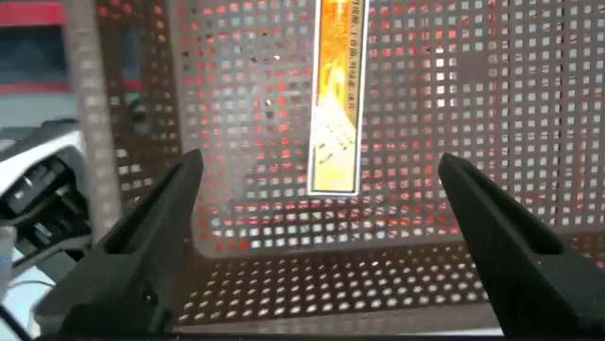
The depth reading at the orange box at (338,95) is 25.6 cm.
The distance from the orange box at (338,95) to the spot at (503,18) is 15.1 cm.
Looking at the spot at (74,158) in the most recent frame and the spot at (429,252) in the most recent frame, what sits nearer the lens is the spot at (429,252) in the most recent frame.
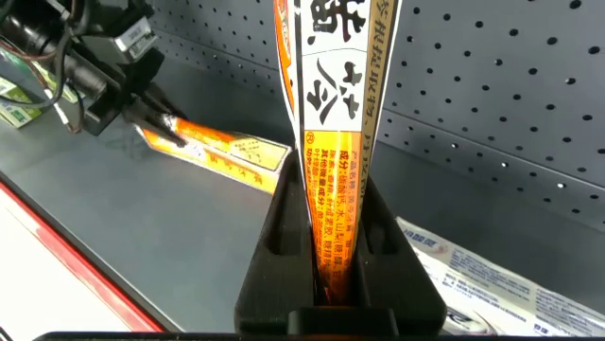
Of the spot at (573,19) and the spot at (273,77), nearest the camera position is the spot at (573,19).
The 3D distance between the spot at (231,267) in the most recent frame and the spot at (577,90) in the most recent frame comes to 33.5 cm.
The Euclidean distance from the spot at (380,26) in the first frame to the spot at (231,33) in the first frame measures 12.3 cm.
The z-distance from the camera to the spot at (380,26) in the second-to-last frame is 25.4 cm.
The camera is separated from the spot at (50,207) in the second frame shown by 36.9 cm.
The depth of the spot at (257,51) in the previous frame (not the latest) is 25.5 cm.
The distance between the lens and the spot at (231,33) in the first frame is 25.3 cm.
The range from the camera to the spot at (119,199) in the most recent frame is 37.2 cm.
